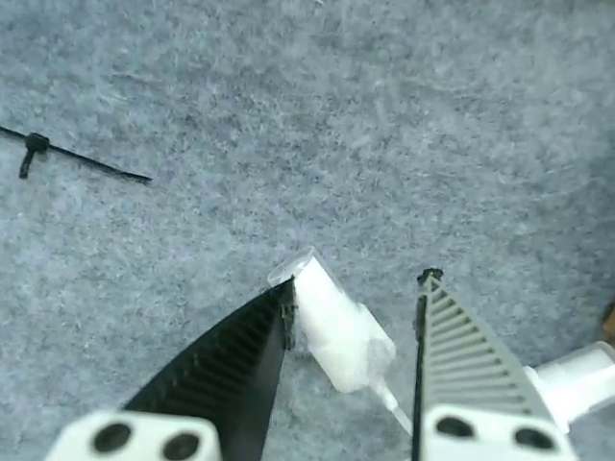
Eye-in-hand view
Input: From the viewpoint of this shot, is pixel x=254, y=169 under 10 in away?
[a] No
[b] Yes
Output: b
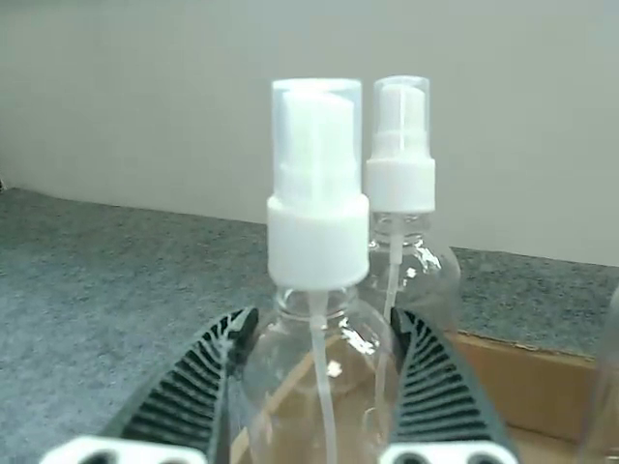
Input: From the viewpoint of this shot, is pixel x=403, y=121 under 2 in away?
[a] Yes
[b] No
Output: b
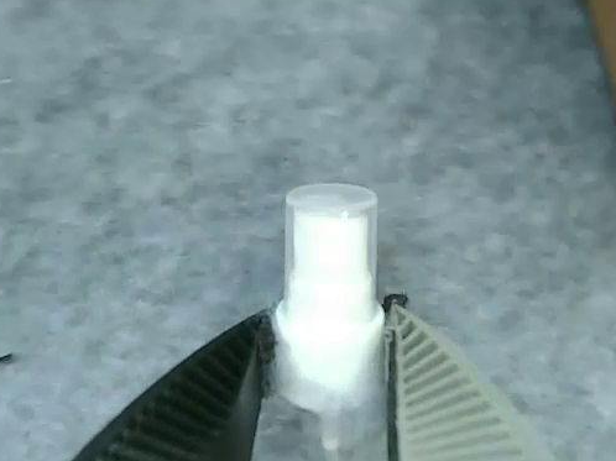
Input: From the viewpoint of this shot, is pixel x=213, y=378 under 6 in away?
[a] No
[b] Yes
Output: b
